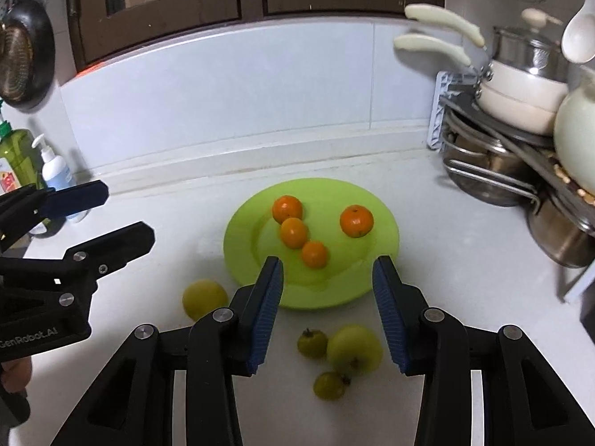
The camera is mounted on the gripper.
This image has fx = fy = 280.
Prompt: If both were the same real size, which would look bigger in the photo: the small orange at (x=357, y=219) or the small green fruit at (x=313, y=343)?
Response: the small green fruit

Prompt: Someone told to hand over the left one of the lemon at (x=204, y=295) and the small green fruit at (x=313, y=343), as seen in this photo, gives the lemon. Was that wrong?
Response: no

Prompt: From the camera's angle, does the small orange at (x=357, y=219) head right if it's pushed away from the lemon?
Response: yes

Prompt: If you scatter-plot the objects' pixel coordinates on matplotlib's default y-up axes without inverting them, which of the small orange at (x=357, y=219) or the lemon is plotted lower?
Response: the small orange

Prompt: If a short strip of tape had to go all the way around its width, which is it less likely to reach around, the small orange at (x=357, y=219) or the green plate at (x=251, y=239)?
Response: the green plate

